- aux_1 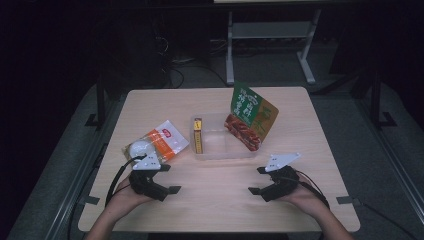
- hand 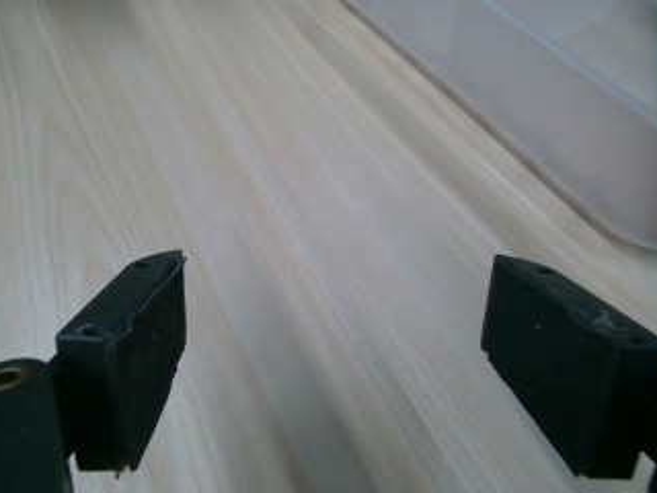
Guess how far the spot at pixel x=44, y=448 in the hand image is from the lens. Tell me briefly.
Depth: 4.7 cm.
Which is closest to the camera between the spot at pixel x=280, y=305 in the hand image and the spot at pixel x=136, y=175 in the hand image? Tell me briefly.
The spot at pixel x=280, y=305 in the hand image is closer.
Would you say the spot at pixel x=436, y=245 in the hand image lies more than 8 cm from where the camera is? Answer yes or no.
yes
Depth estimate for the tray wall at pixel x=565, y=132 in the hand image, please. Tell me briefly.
Somewhere near 15.1 cm.
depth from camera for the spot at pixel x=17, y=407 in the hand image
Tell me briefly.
Around 5.2 cm.
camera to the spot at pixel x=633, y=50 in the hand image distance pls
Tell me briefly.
21.5 cm or so.
